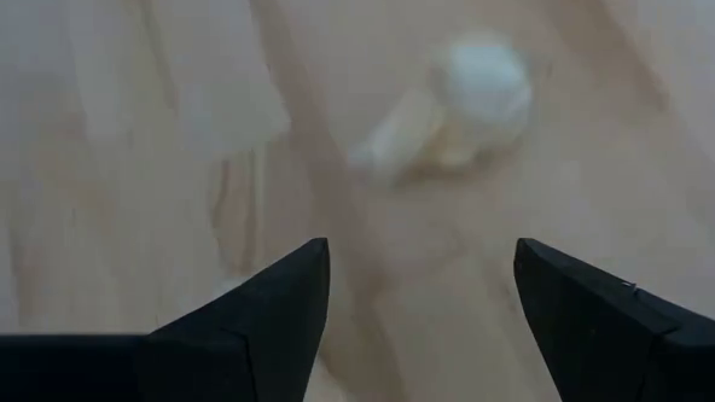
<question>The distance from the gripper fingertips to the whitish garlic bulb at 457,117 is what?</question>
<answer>Approx. 66 mm</answer>
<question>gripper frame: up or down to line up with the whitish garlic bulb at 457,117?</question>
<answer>Up</answer>
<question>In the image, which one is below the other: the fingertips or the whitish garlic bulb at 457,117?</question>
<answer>The fingertips</answer>
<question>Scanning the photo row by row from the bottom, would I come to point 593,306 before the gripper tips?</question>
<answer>Yes</answer>
